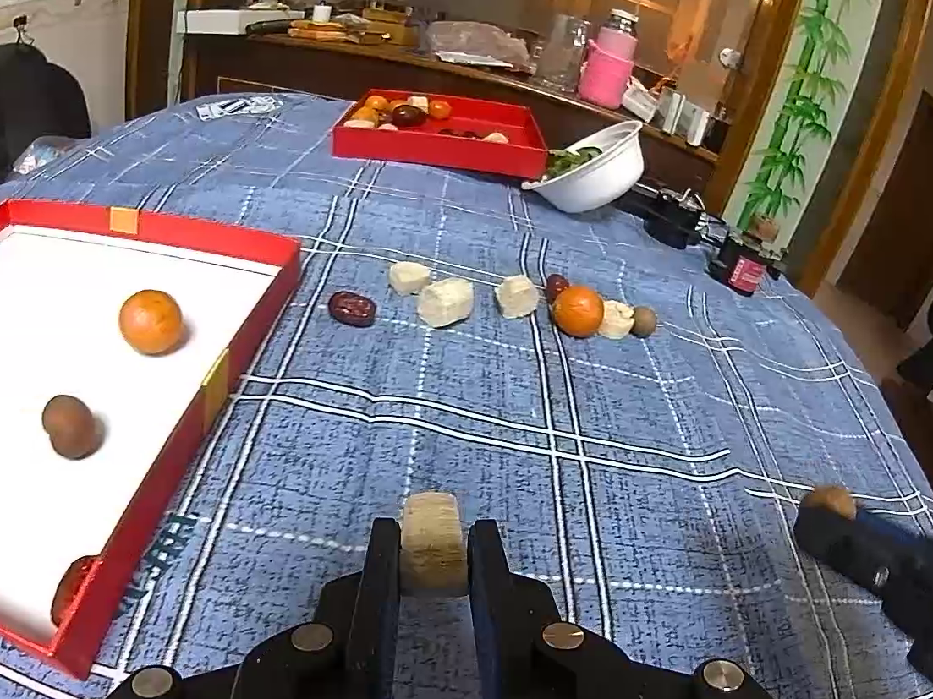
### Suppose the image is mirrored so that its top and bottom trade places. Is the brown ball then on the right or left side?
left

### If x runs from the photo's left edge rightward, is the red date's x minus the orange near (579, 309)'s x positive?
no

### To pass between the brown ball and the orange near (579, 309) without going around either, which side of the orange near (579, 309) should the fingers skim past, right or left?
left

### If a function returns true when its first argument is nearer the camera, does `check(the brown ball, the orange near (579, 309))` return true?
yes

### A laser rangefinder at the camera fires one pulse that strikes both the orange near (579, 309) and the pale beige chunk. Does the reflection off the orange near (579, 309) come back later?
yes

